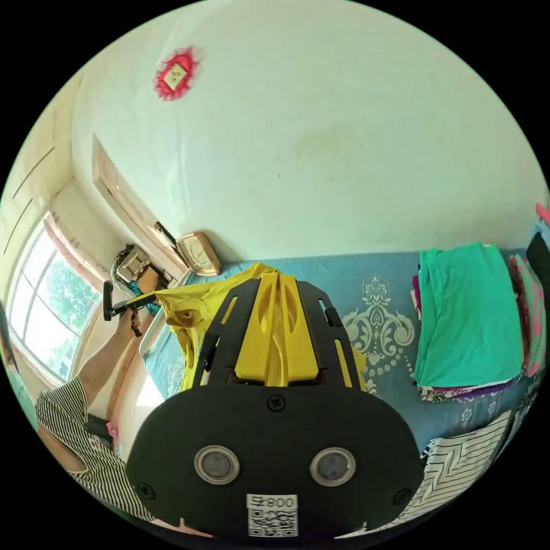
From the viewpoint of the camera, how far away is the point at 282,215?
758 millimetres

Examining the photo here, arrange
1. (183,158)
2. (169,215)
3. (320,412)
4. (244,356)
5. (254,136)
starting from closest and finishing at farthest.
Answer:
(320,412) < (244,356) < (254,136) < (183,158) < (169,215)

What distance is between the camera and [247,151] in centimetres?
55.2

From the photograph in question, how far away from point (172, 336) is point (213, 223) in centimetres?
90.9

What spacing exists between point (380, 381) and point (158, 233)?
94.56 inches

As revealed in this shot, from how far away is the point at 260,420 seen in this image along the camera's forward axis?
0.129 feet

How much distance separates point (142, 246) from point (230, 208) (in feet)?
7.548

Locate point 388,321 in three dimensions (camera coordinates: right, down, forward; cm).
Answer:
(39.3, 14.8, 47.1)

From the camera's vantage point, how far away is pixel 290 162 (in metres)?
0.540

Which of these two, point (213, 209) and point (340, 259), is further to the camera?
point (213, 209)

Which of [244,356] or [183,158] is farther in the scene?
[183,158]

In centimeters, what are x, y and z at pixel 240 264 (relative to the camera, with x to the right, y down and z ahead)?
(-27.1, -10.8, 117.7)

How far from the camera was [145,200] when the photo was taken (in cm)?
109.8

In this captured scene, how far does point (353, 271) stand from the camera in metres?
0.674

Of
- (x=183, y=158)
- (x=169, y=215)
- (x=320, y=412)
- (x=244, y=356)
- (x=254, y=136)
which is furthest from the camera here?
(x=169, y=215)

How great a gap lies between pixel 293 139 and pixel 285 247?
0.568 m

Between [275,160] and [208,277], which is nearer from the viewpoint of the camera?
[275,160]

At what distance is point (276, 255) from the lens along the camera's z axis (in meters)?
1.008

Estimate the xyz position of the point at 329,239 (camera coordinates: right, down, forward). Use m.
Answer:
(0.259, -0.192, 0.751)

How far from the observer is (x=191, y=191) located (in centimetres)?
84.0

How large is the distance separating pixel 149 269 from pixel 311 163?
3.095 meters

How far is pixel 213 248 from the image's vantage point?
4.064 feet

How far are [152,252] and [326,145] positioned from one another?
2.762 metres
